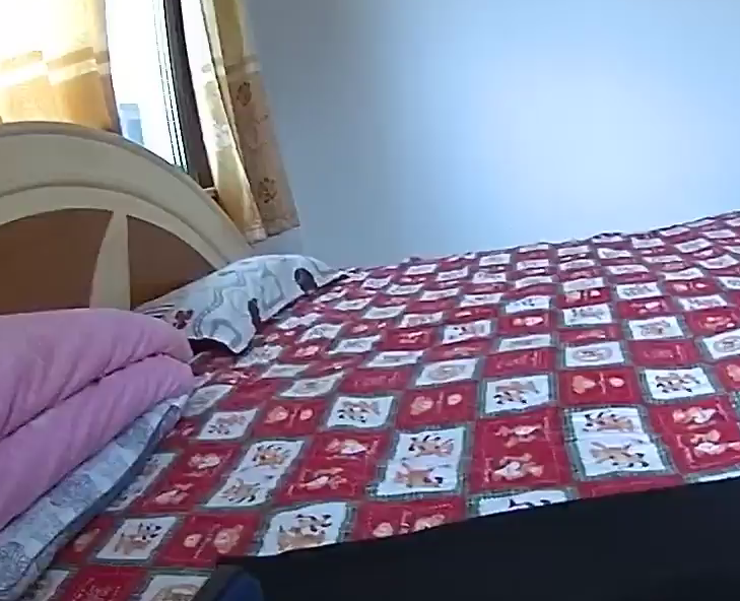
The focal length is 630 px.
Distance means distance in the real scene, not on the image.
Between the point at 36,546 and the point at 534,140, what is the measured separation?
2237mm

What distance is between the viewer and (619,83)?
2.210 m

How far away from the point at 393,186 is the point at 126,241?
48.11 inches

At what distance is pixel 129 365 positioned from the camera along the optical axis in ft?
2.529

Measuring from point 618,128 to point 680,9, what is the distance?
579 millimetres

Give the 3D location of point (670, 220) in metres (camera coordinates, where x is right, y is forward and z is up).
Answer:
(1.187, 2.289, 0.352)

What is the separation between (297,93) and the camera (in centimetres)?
247.8

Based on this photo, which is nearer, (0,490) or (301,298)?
(0,490)

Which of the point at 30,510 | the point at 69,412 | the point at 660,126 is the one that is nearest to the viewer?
the point at 30,510

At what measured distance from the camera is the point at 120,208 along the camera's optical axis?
1551 millimetres

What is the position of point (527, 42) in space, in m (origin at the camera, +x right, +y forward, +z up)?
(0.561, 2.250, 1.034)

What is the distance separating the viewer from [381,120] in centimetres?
244.3

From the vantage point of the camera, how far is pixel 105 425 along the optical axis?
68.5 centimetres

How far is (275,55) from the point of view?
245.4cm

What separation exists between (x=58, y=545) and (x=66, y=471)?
0.095m

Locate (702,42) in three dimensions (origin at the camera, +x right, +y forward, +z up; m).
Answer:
(1.245, 2.081, 1.093)

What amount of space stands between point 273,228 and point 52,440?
4.993 feet

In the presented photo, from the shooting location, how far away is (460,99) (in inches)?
93.03

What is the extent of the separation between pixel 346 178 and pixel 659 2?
4.742ft

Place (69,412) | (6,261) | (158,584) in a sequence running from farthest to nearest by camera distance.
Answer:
(6,261)
(69,412)
(158,584)

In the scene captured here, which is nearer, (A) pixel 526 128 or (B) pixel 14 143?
(B) pixel 14 143

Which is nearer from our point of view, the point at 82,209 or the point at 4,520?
the point at 4,520

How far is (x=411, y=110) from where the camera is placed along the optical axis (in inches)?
94.89
